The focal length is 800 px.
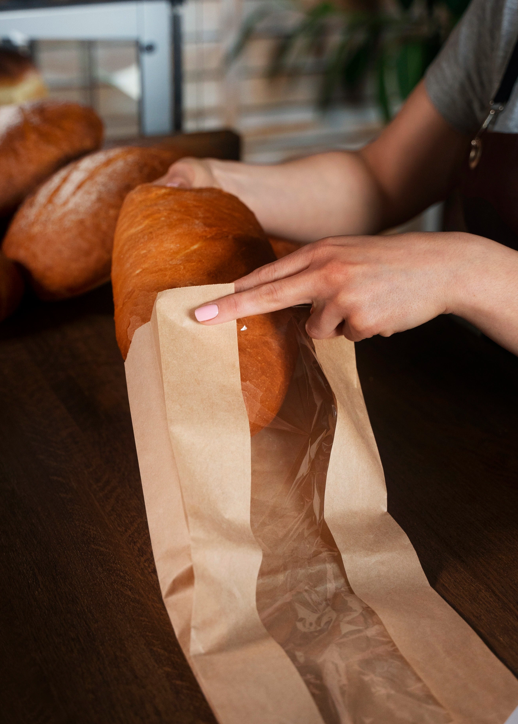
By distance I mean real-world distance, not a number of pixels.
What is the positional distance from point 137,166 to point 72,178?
0.10 metres

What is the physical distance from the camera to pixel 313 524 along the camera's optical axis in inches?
27.1

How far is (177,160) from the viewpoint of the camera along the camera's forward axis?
1.20 metres

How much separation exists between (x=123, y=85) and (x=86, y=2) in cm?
88

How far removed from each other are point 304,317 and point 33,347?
433mm

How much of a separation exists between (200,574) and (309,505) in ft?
0.46

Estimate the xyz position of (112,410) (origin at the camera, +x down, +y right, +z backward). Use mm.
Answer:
(54, -163, -896)

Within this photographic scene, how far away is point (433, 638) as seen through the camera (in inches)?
23.2

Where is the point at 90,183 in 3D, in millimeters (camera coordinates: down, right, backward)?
(-257, -243, -1137)

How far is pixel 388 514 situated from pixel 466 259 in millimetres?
235

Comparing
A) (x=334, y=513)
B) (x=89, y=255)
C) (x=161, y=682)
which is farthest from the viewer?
(x=89, y=255)

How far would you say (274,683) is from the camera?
0.55 m

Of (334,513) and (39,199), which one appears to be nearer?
(334,513)

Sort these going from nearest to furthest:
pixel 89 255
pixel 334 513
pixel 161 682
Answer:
pixel 161 682 → pixel 334 513 → pixel 89 255

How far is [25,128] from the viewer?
128 cm

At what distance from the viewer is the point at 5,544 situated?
0.70 meters

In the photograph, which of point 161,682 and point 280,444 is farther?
point 280,444

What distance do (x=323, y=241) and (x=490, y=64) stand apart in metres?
0.60

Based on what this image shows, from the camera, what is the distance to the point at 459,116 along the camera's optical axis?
1.22 meters

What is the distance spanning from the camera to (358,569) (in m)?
0.64

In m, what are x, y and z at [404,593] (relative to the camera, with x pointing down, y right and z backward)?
(0.18, 0.11, -0.63)

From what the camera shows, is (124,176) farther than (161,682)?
Yes

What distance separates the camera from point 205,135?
1521 millimetres
